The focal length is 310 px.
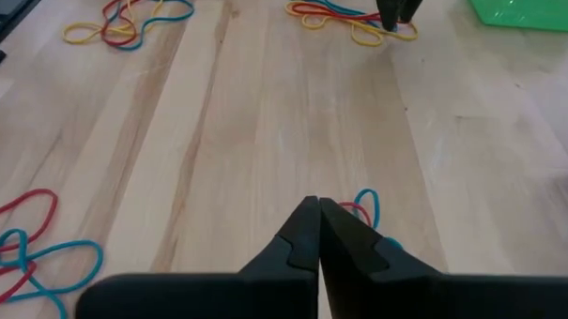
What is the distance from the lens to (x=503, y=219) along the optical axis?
0.747 ft

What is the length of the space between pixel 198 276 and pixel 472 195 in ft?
0.85

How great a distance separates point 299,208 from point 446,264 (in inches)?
6.57

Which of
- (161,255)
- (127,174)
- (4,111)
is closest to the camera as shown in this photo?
(161,255)

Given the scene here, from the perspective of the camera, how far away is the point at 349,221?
0.08 meters

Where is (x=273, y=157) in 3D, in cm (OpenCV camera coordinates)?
(-0.8, -0.2, 25.3)

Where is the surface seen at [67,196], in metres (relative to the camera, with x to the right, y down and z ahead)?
(-0.160, 0.027, 0.226)

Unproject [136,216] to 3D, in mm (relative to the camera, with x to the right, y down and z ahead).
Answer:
(-105, 41, 219)

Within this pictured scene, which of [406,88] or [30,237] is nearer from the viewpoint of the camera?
[30,237]

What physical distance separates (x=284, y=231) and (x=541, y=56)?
0.43 metres

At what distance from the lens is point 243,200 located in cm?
22.9

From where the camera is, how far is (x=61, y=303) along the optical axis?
0.19 m

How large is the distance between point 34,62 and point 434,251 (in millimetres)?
403

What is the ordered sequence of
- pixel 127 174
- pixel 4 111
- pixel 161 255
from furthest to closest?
pixel 4 111 > pixel 127 174 > pixel 161 255

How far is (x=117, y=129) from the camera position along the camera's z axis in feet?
0.86

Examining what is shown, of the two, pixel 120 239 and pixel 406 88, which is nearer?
pixel 120 239

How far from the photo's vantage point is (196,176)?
24.0 cm

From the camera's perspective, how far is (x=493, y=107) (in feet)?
0.97

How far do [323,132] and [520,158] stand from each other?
17.6 cm

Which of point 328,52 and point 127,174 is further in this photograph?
point 328,52

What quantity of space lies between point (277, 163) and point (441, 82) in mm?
203

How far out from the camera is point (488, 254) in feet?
0.69

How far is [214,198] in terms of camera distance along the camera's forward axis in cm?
23.0
